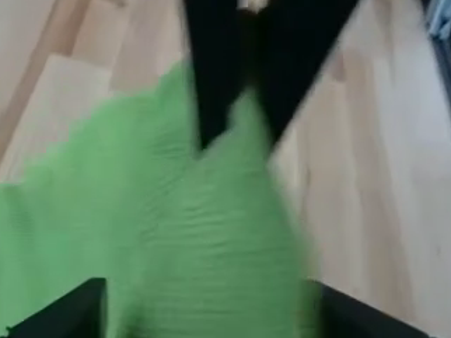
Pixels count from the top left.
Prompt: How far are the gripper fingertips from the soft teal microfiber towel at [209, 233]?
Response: 2.4 centimetres.

